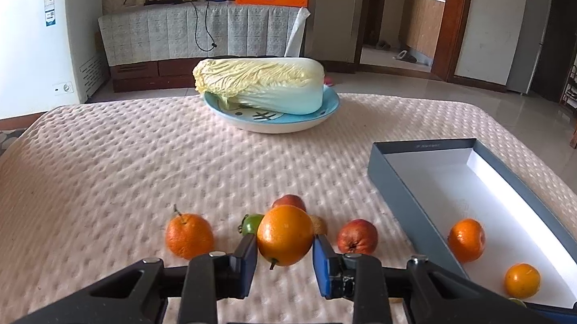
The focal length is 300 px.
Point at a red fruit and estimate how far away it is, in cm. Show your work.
Location: (358, 235)
Endpoints: (337, 235), (377, 237)
Size in the image = √((377 - 337)² + (237 - 235)²) = 40 px
Real size ≈ 3.3 cm
Distance = focal length · real size / size in the image = 300 · 3.3 / 40 = 24.8 cm
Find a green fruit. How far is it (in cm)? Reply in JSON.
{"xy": [249, 220], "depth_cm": 24.5}
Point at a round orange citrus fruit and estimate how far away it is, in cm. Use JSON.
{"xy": [466, 240], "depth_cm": 22.0}
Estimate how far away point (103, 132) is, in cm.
38.1
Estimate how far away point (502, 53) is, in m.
2.240
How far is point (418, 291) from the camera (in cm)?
7.5
